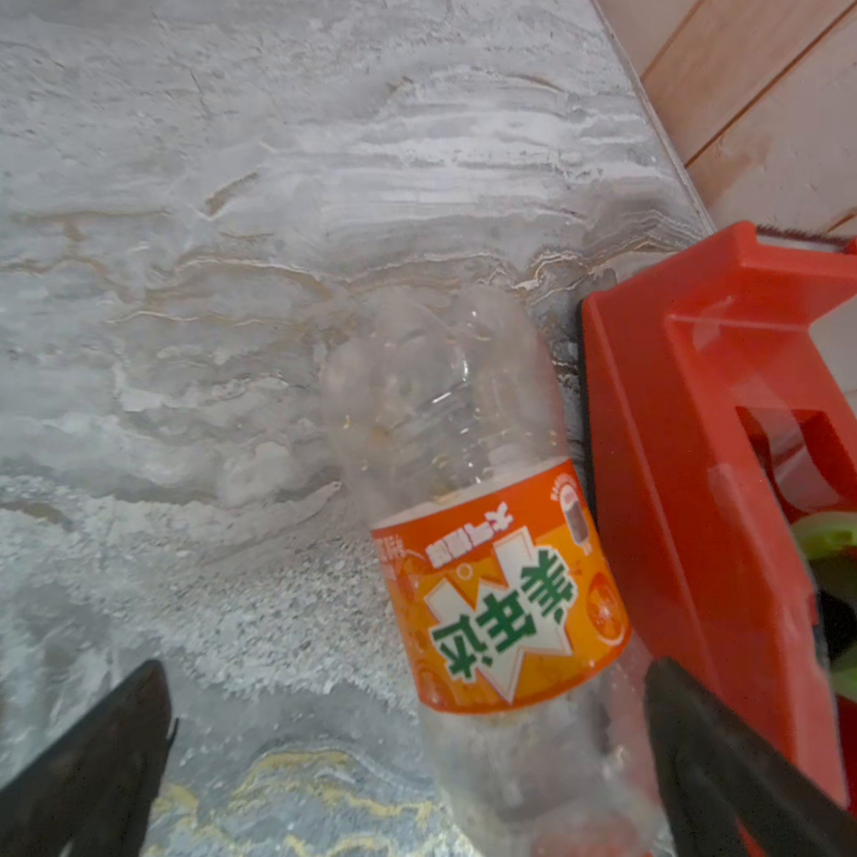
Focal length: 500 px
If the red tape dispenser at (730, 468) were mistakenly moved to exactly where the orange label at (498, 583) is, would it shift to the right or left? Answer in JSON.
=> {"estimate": "left"}
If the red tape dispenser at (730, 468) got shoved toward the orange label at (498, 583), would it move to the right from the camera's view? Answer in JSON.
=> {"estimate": "no"}
